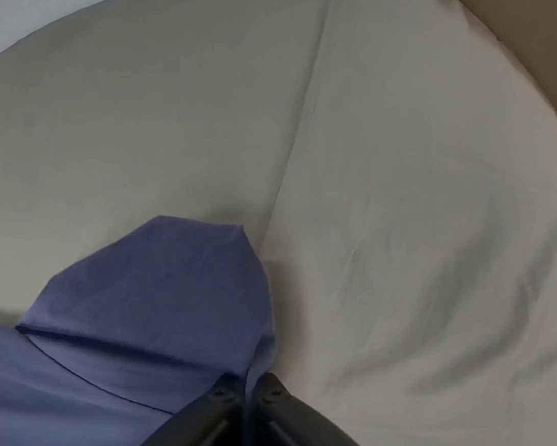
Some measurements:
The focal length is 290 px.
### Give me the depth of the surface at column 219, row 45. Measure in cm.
27.6 cm or so.

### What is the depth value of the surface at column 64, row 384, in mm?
Maybe 128 mm.

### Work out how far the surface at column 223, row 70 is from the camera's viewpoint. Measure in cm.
Roughly 24.9 cm from the viewpoint.

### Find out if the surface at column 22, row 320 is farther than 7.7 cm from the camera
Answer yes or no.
yes

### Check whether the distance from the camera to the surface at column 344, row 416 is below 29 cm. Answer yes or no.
yes

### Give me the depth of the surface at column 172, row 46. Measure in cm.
Roughly 28.5 cm from the viewpoint.

